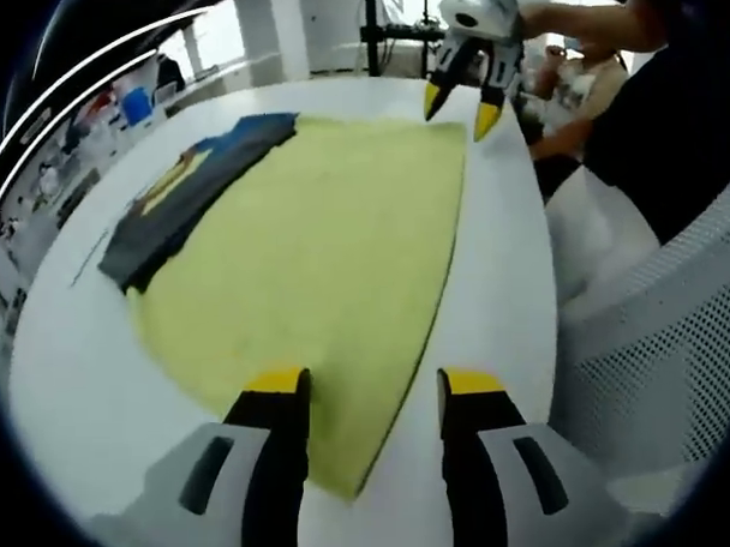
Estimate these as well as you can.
Tell me the distance from the viewpoint to pixel (226, 355).
The camera is 135 millimeters from pixel (226, 355).
Compute the norm of the vector from pixel (247, 74) to pixel (226, 355).
Roughly 3371 millimeters.
I wonder if pixel (247, 74) is further away from the camera than pixel (261, 346).
yes
Need the farther of pixel (348, 173) and pixel (423, 60) from the camera.
Pixel (423, 60) is further away.
Pick the farther one: pixel (424, 290) or pixel (520, 422).
Pixel (424, 290) is the more distant one.
Can you estimate how far pixel (348, 173) is from pixel (520, 422)?
Roughly 231 millimeters.
